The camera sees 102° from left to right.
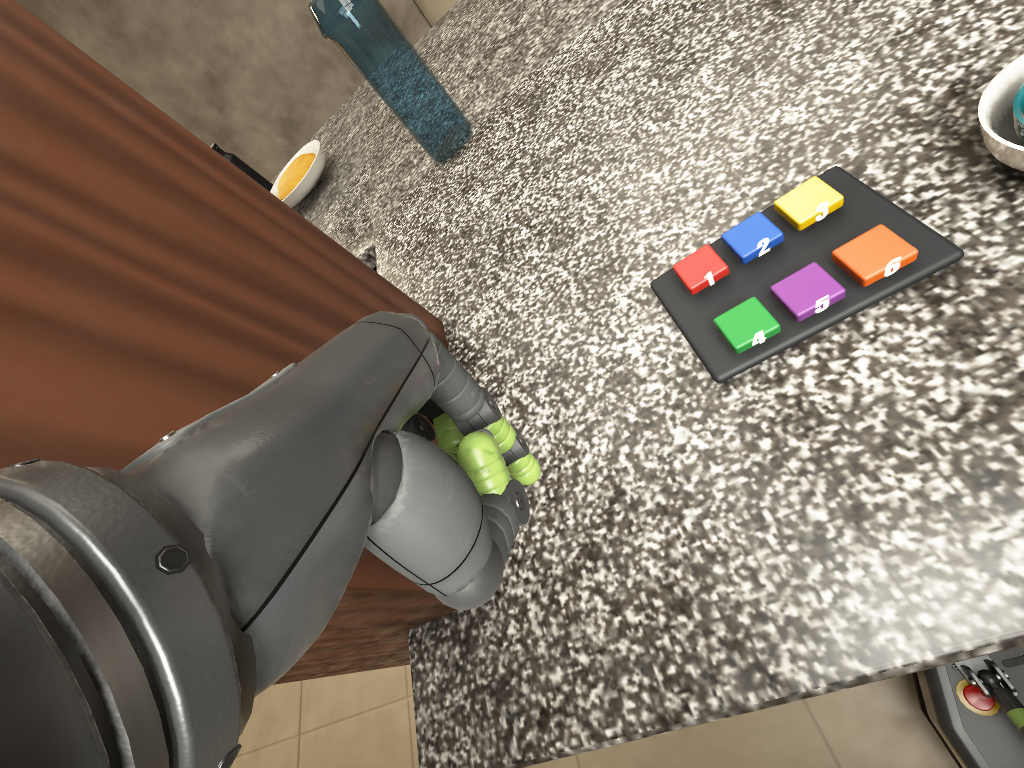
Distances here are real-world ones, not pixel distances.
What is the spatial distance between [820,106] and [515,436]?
59.1cm

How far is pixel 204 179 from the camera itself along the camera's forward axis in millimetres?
418

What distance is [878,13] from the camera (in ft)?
1.634

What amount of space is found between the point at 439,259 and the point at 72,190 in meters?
0.555

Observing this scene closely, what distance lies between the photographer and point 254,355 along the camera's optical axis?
35.8 cm

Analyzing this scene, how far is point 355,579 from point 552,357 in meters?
0.350

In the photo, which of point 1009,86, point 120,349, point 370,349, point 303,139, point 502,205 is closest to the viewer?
point 370,349

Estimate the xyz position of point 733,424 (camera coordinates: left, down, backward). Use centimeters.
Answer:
(-21.5, 3.9, -40.7)

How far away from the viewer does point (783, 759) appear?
3.026 feet

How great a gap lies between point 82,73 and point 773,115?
0.718 metres

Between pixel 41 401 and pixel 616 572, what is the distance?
43.9 cm

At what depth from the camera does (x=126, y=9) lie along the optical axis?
9.003 feet

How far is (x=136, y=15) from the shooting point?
277.5cm

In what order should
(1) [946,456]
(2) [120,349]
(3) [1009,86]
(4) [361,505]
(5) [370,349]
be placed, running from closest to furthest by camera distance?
1. (4) [361,505]
2. (5) [370,349]
3. (2) [120,349]
4. (1) [946,456]
5. (3) [1009,86]

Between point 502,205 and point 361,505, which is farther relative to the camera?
point 502,205

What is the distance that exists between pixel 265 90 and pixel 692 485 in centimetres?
424.4

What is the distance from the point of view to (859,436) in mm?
349

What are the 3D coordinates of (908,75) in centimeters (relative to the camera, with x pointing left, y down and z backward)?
(-42.5, -33.1, -44.8)

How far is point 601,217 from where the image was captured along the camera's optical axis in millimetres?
618

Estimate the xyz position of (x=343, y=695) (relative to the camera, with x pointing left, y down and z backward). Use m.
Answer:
(0.659, 1.219, -1.637)

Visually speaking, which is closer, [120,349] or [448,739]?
[120,349]

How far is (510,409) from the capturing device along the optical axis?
568mm

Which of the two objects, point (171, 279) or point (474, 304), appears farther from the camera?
point (474, 304)
